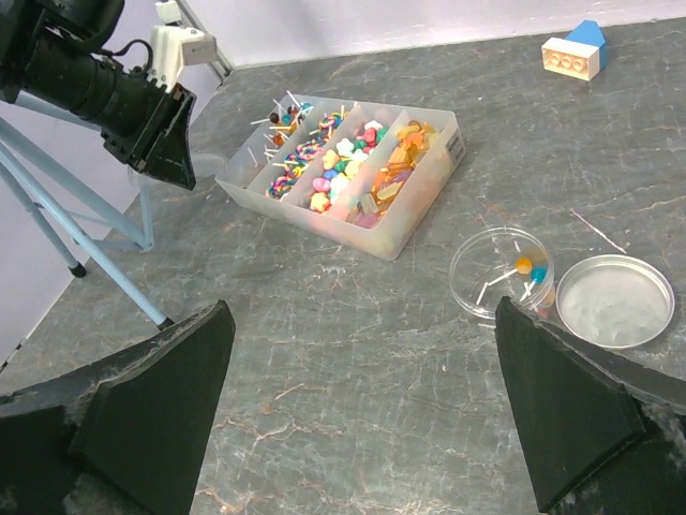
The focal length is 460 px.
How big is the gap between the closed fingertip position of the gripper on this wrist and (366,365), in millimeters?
300

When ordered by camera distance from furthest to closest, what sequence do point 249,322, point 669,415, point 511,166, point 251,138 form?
point 251,138 → point 249,322 → point 511,166 → point 669,415

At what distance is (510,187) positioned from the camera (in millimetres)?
479

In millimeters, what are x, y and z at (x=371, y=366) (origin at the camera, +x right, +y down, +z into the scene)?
(27, 102, 433)

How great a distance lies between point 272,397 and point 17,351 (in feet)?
1.83

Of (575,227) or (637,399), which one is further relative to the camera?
(575,227)

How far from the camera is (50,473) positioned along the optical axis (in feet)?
0.22

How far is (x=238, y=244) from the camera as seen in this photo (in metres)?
0.62

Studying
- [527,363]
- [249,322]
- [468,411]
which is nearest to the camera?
[527,363]

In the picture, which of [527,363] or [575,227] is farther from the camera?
[575,227]

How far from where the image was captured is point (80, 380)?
0.09 metres

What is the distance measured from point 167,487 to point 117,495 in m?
0.02

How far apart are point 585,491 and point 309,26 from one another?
2.807ft

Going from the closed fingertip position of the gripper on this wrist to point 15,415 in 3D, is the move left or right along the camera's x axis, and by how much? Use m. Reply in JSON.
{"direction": "left", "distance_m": 0.049}

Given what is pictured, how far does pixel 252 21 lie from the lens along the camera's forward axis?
863mm

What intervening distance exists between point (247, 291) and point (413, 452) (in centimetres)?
28.3

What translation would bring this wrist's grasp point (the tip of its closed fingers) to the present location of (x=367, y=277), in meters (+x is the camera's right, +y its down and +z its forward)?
(0.020, 0.004, 0.347)

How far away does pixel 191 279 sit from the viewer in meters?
0.62

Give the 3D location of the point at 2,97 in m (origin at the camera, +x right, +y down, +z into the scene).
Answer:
(-0.280, -0.132, 0.395)

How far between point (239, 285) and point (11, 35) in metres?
0.32

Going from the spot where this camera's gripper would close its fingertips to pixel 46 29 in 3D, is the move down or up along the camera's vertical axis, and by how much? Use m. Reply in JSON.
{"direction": "up", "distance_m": 0.205}

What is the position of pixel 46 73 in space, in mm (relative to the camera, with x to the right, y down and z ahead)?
(-247, -153, 397)

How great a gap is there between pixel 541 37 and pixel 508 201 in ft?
0.93

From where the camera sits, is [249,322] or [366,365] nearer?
[366,365]

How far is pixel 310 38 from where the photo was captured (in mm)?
827

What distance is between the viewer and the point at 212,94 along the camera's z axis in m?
0.99

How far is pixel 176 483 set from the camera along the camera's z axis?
0.11 meters
